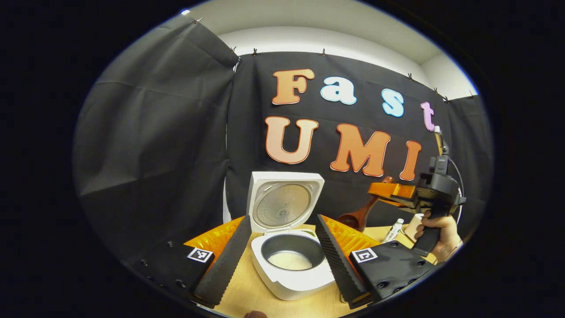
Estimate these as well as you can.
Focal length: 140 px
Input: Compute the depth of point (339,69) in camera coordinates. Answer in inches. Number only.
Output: 29.0
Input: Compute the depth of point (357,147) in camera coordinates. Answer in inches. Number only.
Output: 30.0
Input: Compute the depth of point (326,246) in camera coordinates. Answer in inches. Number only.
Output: 3.8
